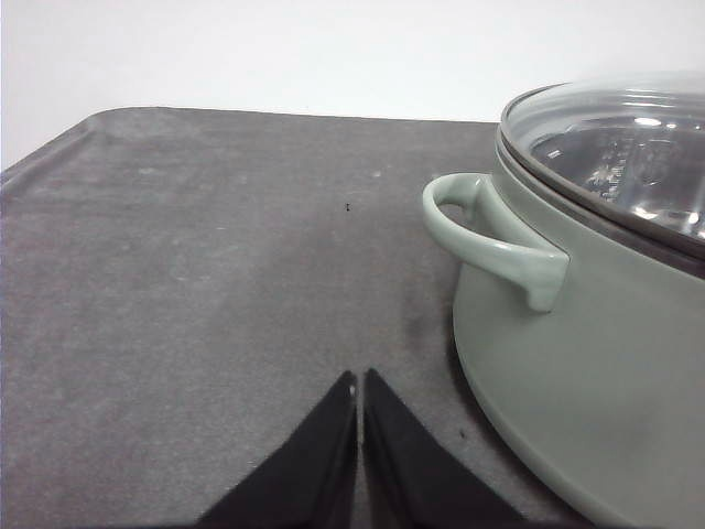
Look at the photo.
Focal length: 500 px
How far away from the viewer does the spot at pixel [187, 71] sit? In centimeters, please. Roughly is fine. Estimated at 68 cm.
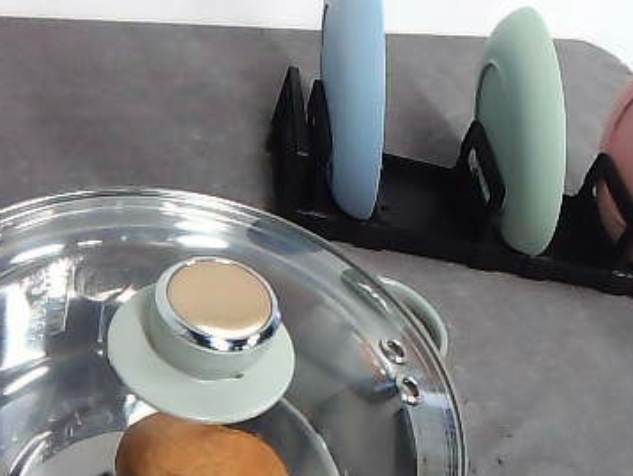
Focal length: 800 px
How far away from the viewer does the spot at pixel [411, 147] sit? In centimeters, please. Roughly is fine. Estimated at 80 cm.
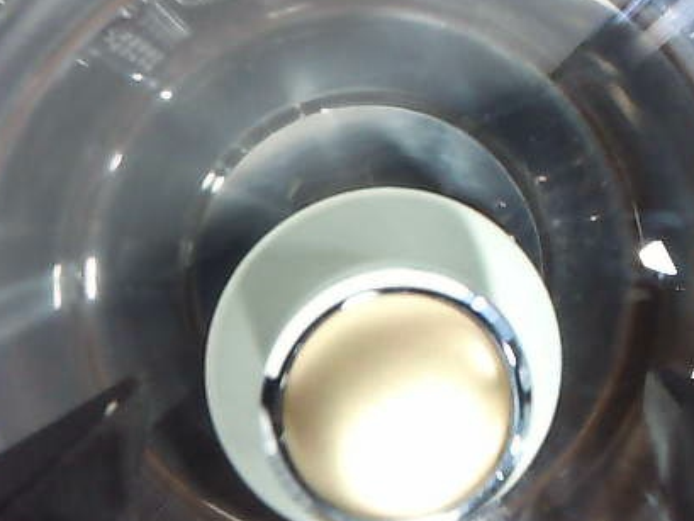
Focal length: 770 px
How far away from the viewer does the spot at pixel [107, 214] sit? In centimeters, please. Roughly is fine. Estimated at 26 cm.
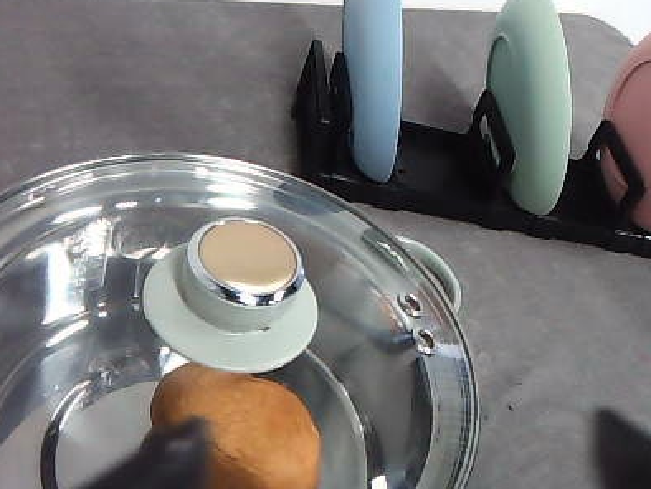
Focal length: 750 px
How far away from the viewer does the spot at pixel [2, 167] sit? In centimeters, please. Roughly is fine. Estimated at 57 cm.
